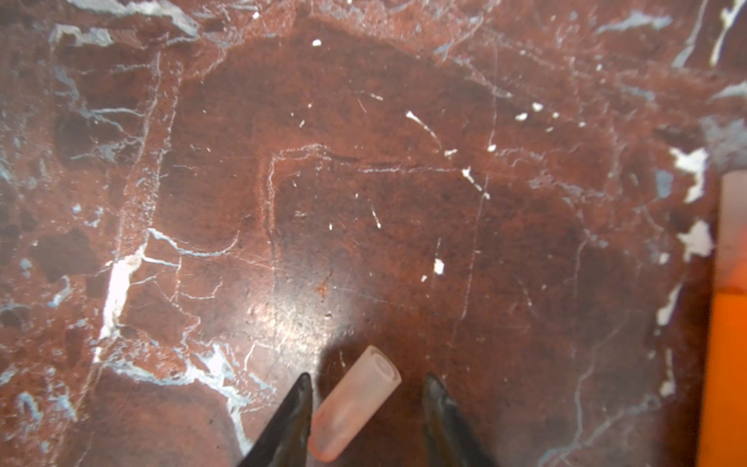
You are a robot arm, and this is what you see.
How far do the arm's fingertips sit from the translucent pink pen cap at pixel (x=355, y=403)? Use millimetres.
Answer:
6 mm.
